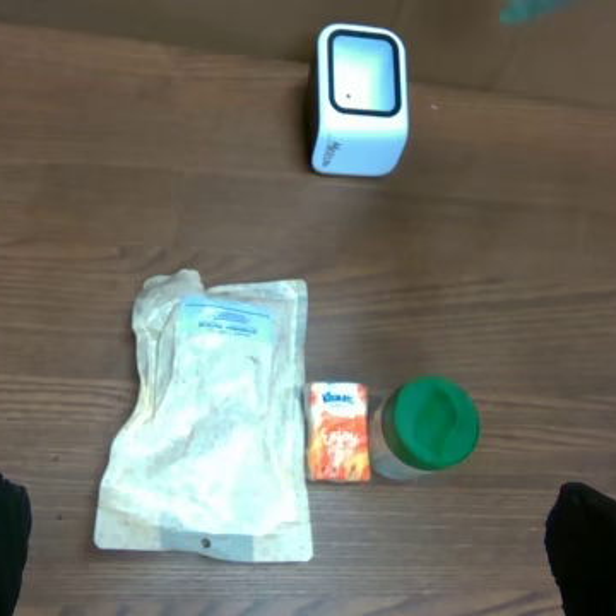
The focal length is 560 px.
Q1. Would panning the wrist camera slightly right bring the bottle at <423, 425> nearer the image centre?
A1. yes

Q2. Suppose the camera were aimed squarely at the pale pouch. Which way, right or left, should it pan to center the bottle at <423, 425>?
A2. right

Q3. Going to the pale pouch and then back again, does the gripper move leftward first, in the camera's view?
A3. yes

